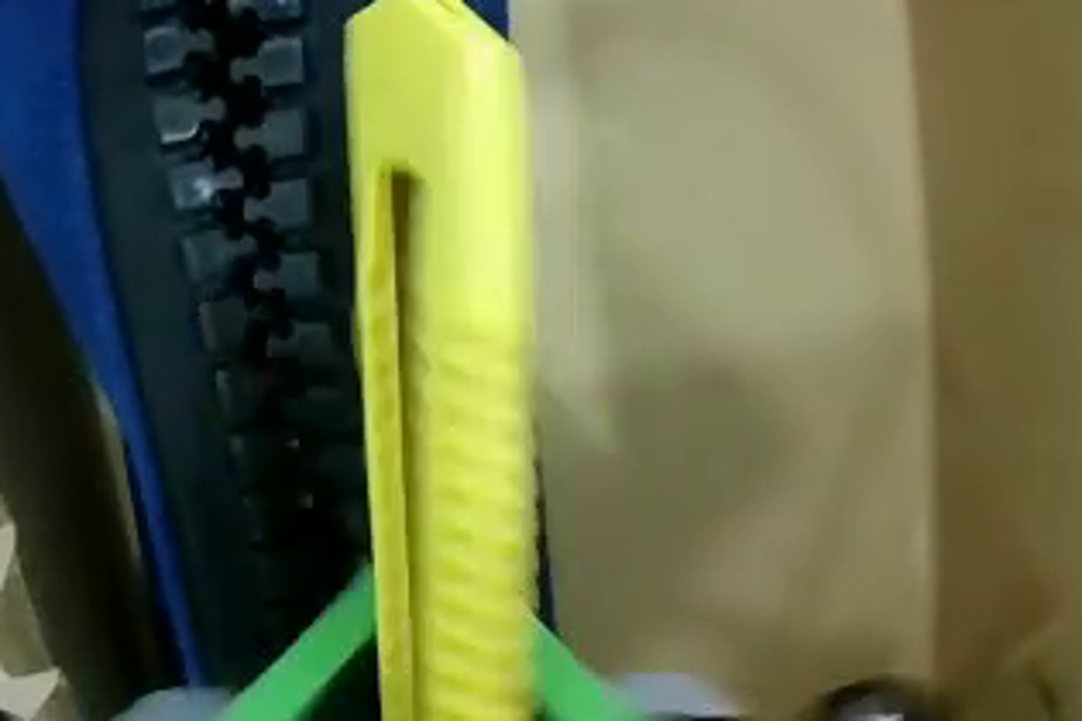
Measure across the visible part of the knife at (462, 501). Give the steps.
True size ≈ 1.5 cm
Opposite edges: (368, 505), (533, 499)
Apparent size = √((533 − 368)² + (505 − 499)²) = 165 px
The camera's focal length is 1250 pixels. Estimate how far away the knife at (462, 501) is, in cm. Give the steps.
Depth = focal length × true size / apparent size = 1250 × 1.5 / 165 = 11.4 cm
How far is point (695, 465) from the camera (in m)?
0.257
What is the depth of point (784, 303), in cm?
25.2
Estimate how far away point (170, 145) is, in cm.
14.9
